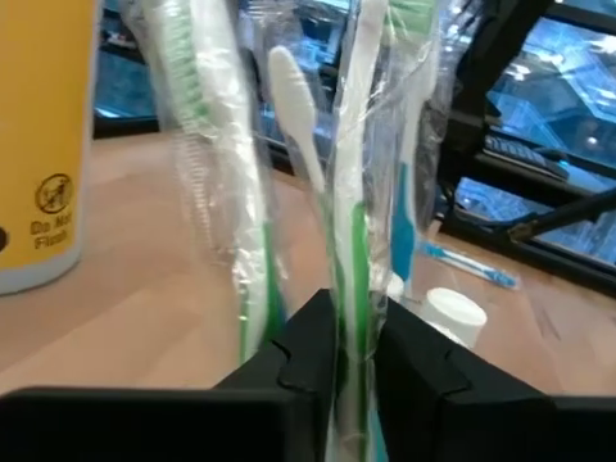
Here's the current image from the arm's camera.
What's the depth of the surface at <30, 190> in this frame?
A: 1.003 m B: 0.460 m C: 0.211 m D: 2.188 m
C
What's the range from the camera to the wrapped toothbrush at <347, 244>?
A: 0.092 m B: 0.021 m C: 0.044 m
A
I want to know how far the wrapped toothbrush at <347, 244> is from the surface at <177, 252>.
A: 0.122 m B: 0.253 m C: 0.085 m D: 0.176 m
B
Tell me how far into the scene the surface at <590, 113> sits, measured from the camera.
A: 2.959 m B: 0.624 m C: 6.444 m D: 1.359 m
A
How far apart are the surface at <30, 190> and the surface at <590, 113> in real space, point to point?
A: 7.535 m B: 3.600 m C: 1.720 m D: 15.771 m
B
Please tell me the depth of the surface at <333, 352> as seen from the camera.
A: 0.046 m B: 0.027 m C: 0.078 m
C
